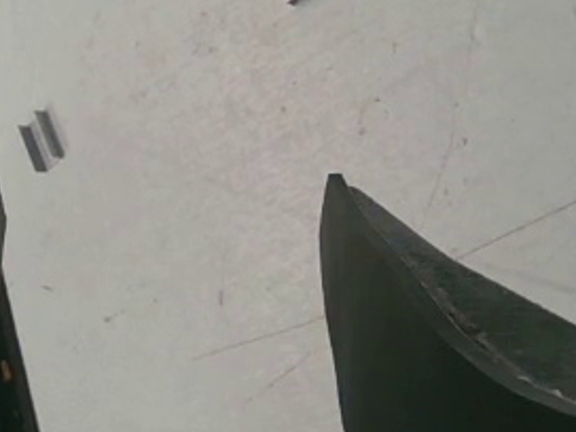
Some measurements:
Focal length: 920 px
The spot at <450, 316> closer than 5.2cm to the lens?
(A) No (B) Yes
A

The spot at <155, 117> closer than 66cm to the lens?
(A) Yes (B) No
A

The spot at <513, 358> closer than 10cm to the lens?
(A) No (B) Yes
B

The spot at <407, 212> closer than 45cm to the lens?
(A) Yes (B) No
A

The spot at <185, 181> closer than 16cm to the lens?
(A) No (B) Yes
A

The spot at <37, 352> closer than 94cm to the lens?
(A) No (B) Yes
B

